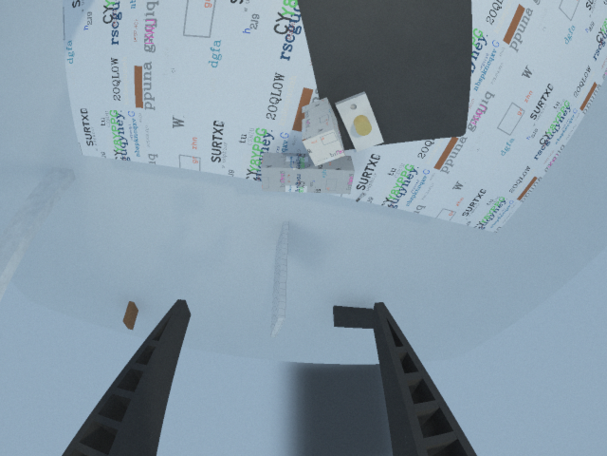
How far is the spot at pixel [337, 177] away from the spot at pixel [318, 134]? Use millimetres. 151
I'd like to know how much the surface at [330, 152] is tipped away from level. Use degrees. 0
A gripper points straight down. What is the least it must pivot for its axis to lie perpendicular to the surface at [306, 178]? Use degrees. 0
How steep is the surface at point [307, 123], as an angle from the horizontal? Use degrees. 90
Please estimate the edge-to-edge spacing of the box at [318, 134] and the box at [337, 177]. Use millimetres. 56
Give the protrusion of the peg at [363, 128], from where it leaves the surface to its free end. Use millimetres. 27
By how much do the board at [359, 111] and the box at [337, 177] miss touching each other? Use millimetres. 18
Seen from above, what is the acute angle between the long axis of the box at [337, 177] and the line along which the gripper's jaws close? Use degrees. 2
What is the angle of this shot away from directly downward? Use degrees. 47
